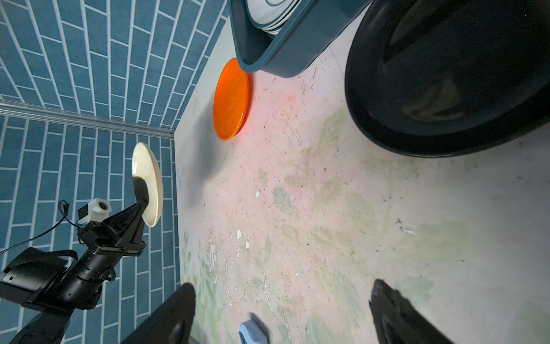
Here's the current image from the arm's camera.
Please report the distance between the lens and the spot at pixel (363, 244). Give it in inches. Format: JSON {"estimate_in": 7.4}
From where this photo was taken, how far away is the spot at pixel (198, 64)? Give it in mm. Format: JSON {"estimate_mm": 610}
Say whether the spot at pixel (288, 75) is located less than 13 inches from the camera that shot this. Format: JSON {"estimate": true}
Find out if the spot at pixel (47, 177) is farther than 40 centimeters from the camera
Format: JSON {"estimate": true}
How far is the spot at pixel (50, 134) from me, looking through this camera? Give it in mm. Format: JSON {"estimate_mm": 670}
